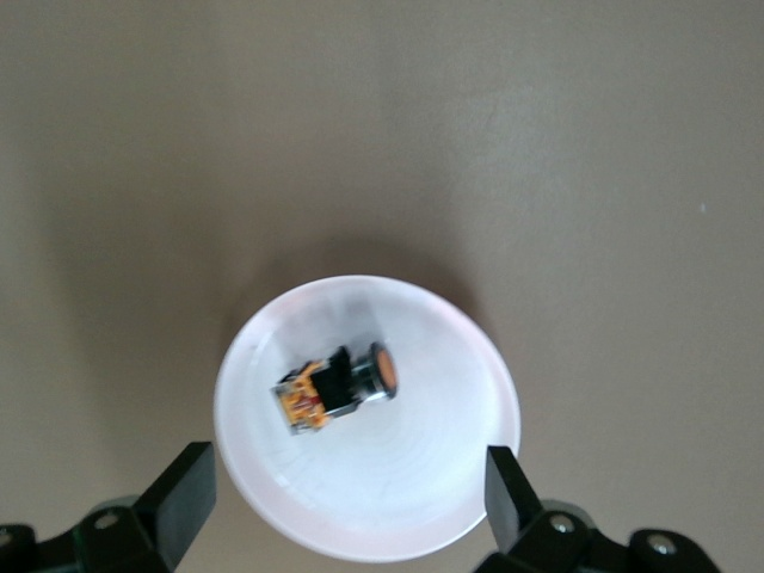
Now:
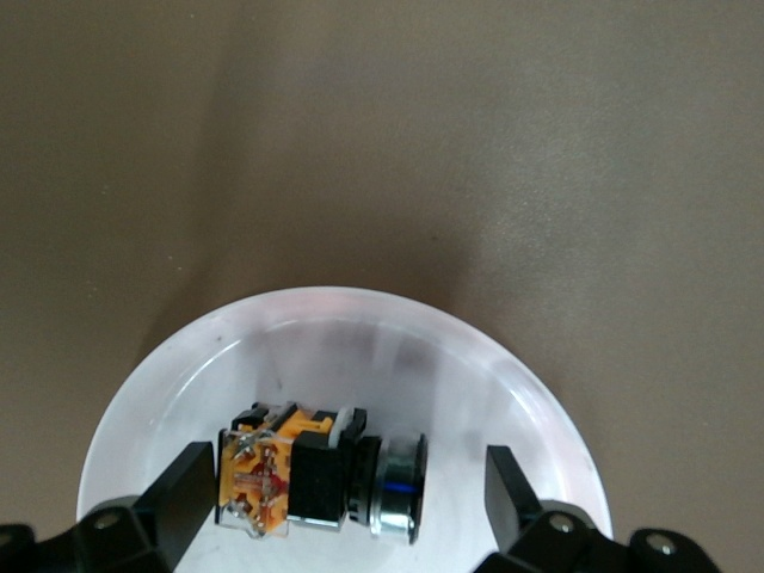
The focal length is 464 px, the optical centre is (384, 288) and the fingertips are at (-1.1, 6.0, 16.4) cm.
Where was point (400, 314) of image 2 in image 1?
[335, 287]
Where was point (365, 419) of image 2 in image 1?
[344, 349]
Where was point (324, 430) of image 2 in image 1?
[322, 364]
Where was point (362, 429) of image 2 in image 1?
[343, 354]
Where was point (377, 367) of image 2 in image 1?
[340, 320]
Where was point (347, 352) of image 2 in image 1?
[321, 320]
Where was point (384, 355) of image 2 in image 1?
[340, 312]
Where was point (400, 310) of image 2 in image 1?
[334, 286]
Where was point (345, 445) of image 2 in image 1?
[334, 364]
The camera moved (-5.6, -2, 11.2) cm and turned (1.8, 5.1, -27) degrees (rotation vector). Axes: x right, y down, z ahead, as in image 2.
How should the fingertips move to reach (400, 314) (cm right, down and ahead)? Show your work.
In image 1: (335, 287)
Lens distortion: small
Corrected for the turn = (335, 287) rotated by (-1.8, -5.1, 27) degrees = (297, 269)
Disparity in x = 297 - 400 = -103 px
Pixels from centre = 297 - 384 = -87 px
Depth = (focal length · move right - pixels from centre · move ahead) / disparity = (464 · (-5.6) - (-87) · 11.2) / (-103) = (-2598.4 - (-974.4)) / (-103) = -1624 / (-103) = 15.8 cm
Right of the camera = (x - centre x) · depth / focal length = (400 - 384) · 15.8 / 464 = 0.5 cm
Down from the camera = (y - centre y) · depth / focal length = (314 - 288) · 15.8 / 464 = 0.9 cm
From the fingertips = (right, down, depth) - fingertips = (0.5, 0.9, 15.8) - (-1.1, 6.0, 16.4) = (1.6, -5.1, -0.6) cm
Would the fingertips close on that exact spot? no
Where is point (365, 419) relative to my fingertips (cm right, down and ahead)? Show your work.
In image 1: (344, 349)
Lens distortion: small
Corrected for the turn = (344, 349) rotated by (-1.8, -5.1, 27) degrees = (276, 329)
Disparity in y = 329 - 419 = -90 px
Pixels from centre = 329 - 288 = 41 px
Depth = (focal length · move down - pixels from centre · move ahead) / disparity = (464 · (-2) - 41 · 11.2) / (-90) = (-928 - 459.2) / (-90) = -1387.2 / (-90) = 15.4 cm
Right of the camera = (x - centre x) · depth / focal length = (365 - 384) · 15.4 / 464 = -0.6 cm
Down from the camera = (y - centre y) · depth / focal length = (419 - 288) · 15.4 / 464 = 4.3 cm
From the fingertips = (right, down, depth) - fingertips = (-0.6, 4.3, 15.4) - (-1.1, 6.0, 16.4) = (0.5, -1.7, -1.0) cm
Would the fingertips close on that exact spot? maybe
